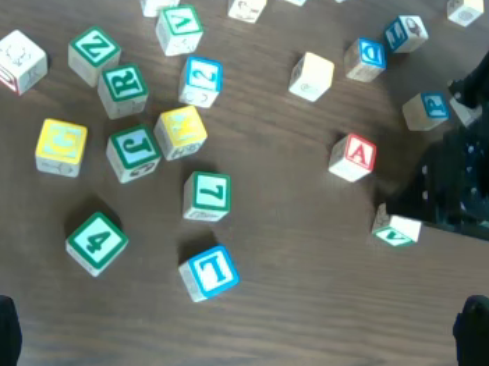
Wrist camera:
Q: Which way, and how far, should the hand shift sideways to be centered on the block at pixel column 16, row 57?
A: 16.2 centimeters to the left
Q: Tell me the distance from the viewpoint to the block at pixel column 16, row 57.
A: 33.4 centimeters
